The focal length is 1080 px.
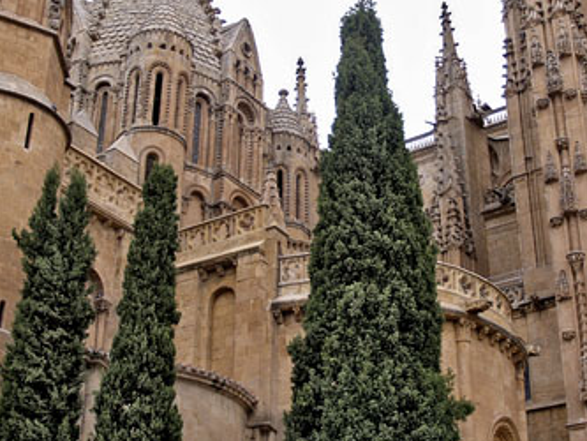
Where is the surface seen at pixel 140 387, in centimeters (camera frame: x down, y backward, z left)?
(225, -1470, 207)

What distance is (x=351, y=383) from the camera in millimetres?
15083

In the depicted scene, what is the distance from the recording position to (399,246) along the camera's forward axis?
53.3 feet

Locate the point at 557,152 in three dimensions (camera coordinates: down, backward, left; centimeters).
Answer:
(-161, -2520, -626)

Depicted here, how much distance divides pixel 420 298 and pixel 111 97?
22.2 meters

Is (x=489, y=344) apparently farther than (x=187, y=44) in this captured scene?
No

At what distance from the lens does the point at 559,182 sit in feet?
81.2

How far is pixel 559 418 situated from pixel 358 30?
34.8 ft

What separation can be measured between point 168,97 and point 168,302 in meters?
20.1

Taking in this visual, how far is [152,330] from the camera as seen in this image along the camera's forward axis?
597 inches

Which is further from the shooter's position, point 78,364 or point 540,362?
point 540,362

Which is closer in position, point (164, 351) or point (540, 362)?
point (164, 351)

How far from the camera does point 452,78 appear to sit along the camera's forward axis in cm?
3149

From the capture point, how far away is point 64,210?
634 inches

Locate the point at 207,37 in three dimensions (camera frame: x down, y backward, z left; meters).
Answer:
(-6.70, -39.41, 3.16)

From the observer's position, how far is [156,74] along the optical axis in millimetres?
35224

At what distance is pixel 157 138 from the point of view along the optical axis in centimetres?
3365

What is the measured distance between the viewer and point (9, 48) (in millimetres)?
19151

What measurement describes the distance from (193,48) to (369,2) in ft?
60.7

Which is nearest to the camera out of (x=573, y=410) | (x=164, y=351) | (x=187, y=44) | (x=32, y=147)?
(x=164, y=351)

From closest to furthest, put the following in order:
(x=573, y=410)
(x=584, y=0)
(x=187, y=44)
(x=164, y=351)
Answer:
(x=164, y=351) < (x=573, y=410) < (x=584, y=0) < (x=187, y=44)

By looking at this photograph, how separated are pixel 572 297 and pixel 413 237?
8.21 m

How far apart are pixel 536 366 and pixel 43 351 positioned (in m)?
13.7
